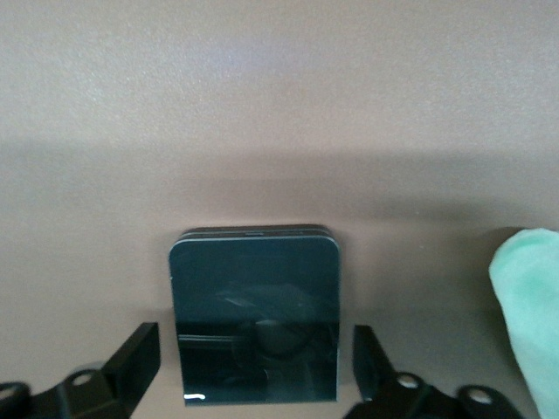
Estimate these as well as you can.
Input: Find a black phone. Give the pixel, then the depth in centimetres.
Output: (256, 297), 14.5 cm
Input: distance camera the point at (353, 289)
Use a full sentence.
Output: From the viewpoint of this photo, the point at (353, 289) is 15.8 cm away.
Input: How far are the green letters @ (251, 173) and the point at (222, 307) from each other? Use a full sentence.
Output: I can't see the green letters here.
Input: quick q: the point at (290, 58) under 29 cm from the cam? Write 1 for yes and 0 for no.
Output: 1
